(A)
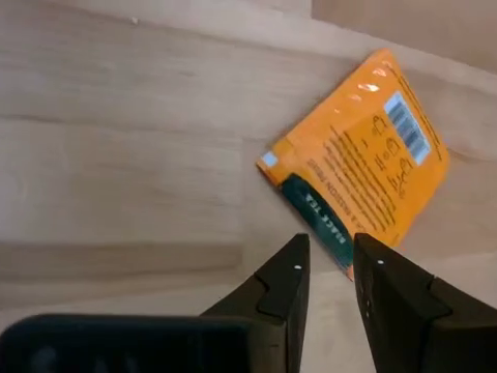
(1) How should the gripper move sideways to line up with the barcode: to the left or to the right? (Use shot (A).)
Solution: Right.
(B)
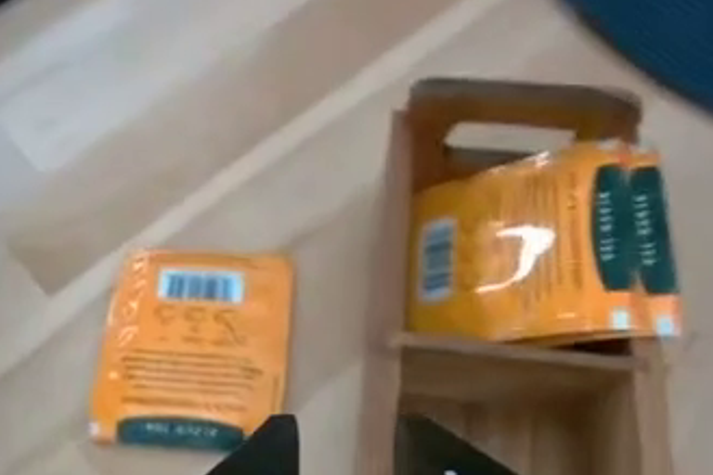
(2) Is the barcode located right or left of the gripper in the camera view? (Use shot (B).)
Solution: Left.
